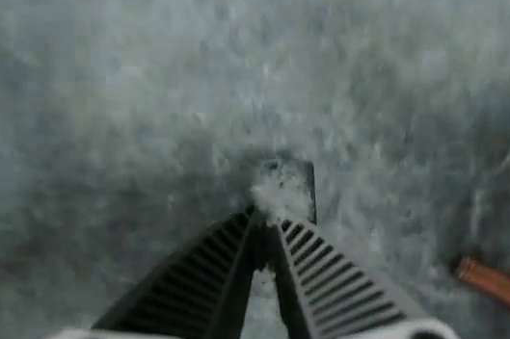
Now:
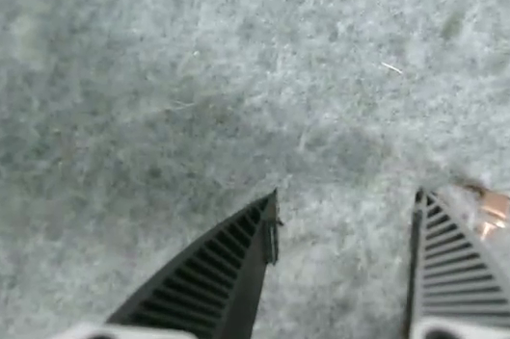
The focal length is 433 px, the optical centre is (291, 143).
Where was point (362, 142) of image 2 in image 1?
[319, 57]
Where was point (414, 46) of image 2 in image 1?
out of view
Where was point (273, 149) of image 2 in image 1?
[244, 83]
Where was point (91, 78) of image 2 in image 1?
[82, 65]
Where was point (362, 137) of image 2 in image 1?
[319, 52]
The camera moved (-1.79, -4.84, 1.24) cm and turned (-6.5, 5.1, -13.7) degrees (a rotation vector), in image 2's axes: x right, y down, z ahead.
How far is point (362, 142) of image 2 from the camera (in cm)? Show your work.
Same point in image 1: (319, 57)
Lens distortion: small
Corrected for the turn = (319, 57) rotated by (6.5, -5.1, 13.7) degrees = (307, 10)
Parallax in y = 10 - 142 = -132 px
Pixels from centre = 10 - 143 = -133 px
Depth = (focal length * move down - pixels from centre * move ahead) / parallax = (433 * (-4.84) - (-133) * 1.24) / (-132) = (-2095.72 - (-164.92)) / (-132) = -1930.8 / (-132) = 14.6 cm
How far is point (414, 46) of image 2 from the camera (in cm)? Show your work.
Same point in image 1: out of view, so can't triangulate
Depth ≈ 14.9 cm
